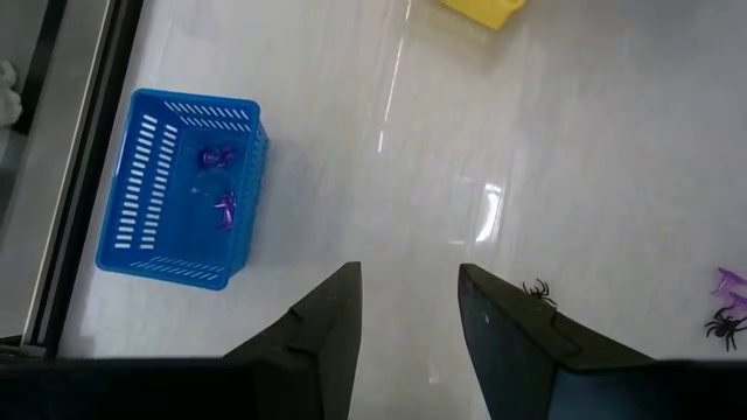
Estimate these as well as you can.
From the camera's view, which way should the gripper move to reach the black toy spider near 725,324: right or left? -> Right.
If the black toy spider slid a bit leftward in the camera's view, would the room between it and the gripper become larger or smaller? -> Smaller.
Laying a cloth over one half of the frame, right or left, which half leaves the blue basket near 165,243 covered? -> Left.
